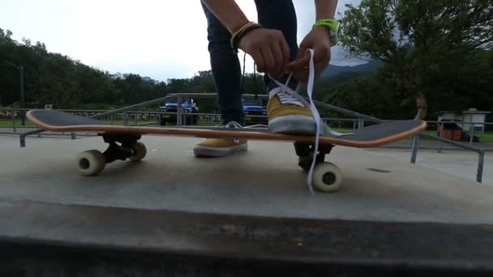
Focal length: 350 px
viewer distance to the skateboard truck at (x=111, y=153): 73.4 centimeters
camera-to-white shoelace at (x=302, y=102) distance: 64.3 centimeters
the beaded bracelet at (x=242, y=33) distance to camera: 59.5 centimeters
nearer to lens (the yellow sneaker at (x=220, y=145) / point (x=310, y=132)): point (x=310, y=132)
